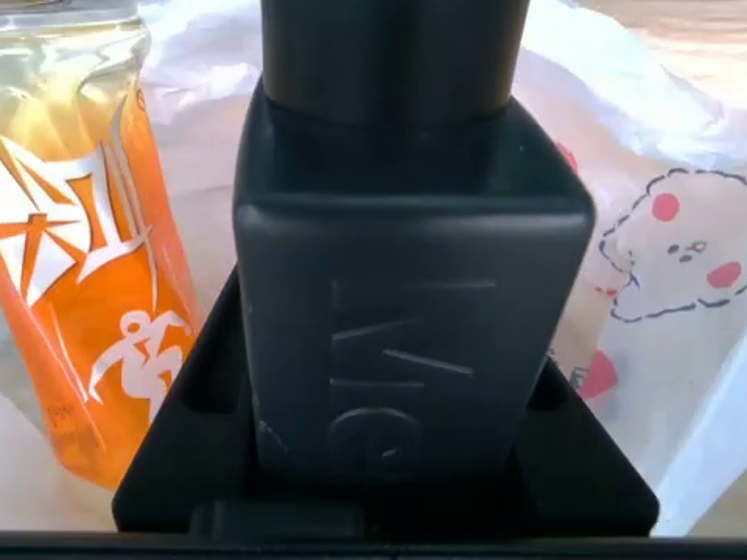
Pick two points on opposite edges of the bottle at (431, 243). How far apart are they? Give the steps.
Actual span ≈ 3.5 cm
Edge pixels: (237, 243), (585, 243)
Span in pixels = 585 - 237 = 348 px
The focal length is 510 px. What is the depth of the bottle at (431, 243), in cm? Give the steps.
Depth = focal length × actual span / span in pixels = 510 × 3.5 / 348 = 5.1 cm
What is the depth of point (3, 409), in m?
0.175
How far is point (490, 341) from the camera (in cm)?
5.8
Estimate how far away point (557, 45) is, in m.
0.197
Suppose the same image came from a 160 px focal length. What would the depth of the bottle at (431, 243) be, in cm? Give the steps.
Depth = focal length × actual span / span in pixels = 160 × 3.5 / 348 = 1.6 cm
